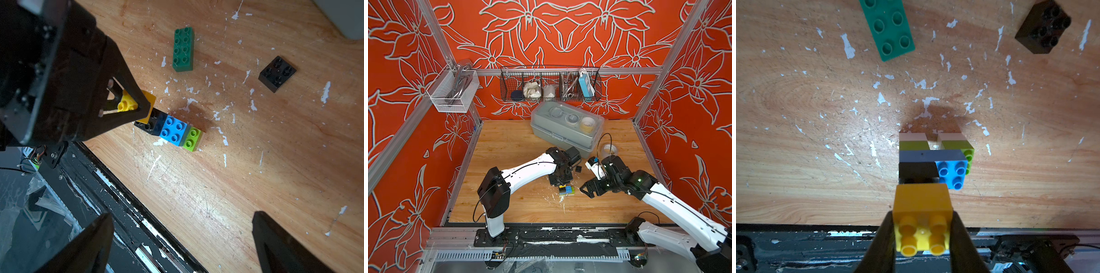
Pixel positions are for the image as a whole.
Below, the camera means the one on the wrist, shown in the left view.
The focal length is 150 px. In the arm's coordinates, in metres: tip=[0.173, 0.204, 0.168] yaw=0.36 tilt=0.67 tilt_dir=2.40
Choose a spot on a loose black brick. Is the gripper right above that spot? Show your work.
Loose black brick: pixel (277, 73)
Going straight down, the gripper lands at: (216, 180)
Error right in the image ≈ 0.087 m
Error up in the image ≈ 0.141 m
Image right, in the arm's axes = (cos(yaw), sin(yaw)) = (cos(0.36), sin(0.36)) = (0.936, 0.352)
Image up, in the arm's axes = (-sin(yaw), cos(yaw)) = (-0.352, 0.936)
Move = error right · image right + error up · image up = 0.087 · (0.936, 0.352) + 0.141 · (-0.352, 0.936) = (0.032, 0.163) m
New position = tip + move = (0.173, 0.204) + (0.032, 0.163) = (0.205, 0.367) m
Distance to move = √(0.032² + 0.163²) = 0.166 m
Lined up (within 0.02 m)? 0.166 ≥ 0.02, so no
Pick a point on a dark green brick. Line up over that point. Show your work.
Dark green brick: pixel (183, 49)
Going straight down, the gripper lands at: (216, 180)
Error right in the image ≈ -0.047 m
Error up in the image ≈ 0.199 m
Image right, in the arm's axes = (cos(yaw), sin(yaw)) = (cos(0.36), sin(0.36)) = (0.936, 0.352)
Image up, in the arm's axes = (-sin(yaw), cos(yaw)) = (-0.352, 0.936)
Move = error right · image right + error up · image up = -0.047 · (0.936, 0.352) + 0.199 · (-0.352, 0.936) = (-0.114, 0.170) m
New position = tip + move = (0.173, 0.204) + (-0.114, 0.170) = (0.059, 0.374) m
Distance to move = √((-0.114)² + 0.170²) = 0.205 m
Lined up before moving (within 0.02 m)? 0.205 ≥ 0.02, so no
